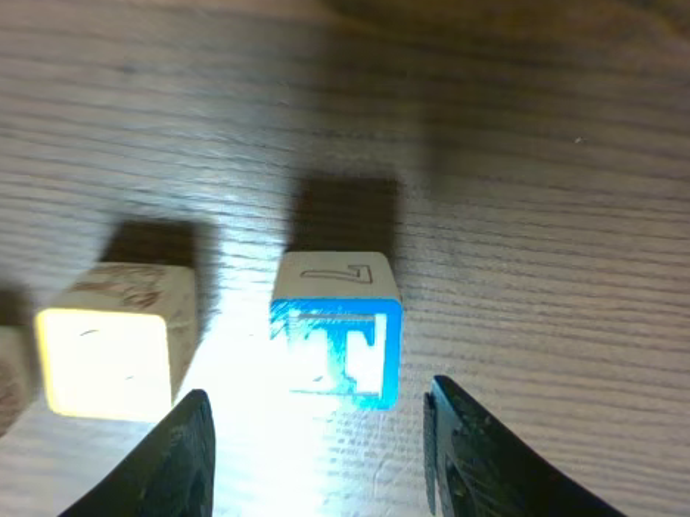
Give your best guess for how wide the blue-bordered cube near (336, 312) is.
Answer:
2.9 centimeters
Checking: how far is the yellow cube near (117, 326) from the blue-bordered cube near (336, 312)?
Answer:
5.2 centimeters
The blue-bordered cube near (336, 312) is how far from the camera?
Answer:
10.6 centimeters
